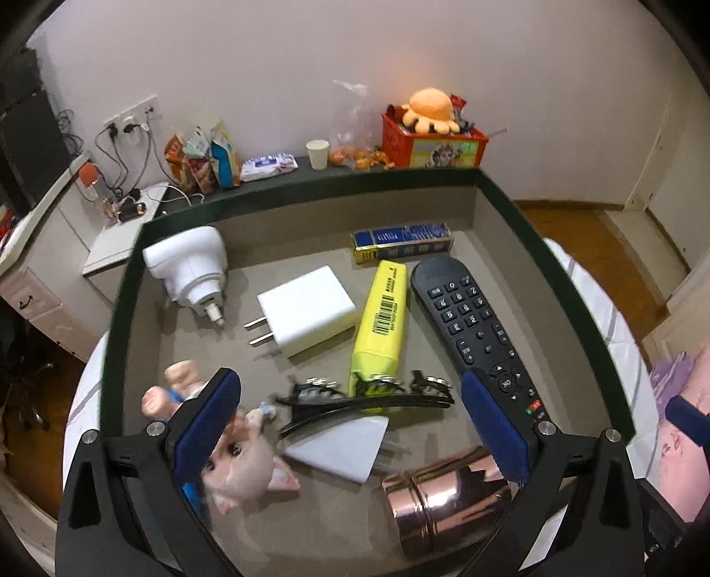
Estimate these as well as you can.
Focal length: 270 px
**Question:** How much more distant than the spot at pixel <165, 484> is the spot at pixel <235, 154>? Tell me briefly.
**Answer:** Depth-wise, the spot at pixel <235, 154> exceeds the spot at pixel <165, 484> by 75.9 cm.

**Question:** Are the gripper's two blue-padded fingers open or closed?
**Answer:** The two blue-padded fingers are open, with a wide gap between them.

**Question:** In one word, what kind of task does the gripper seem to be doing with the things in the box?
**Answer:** Picking

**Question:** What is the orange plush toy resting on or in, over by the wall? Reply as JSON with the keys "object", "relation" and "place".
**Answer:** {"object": "orange plush toy", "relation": "on top of", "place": "red basket"}

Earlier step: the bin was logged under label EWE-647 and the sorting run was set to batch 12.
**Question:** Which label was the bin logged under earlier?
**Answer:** The bin was logged under label EWE-647.

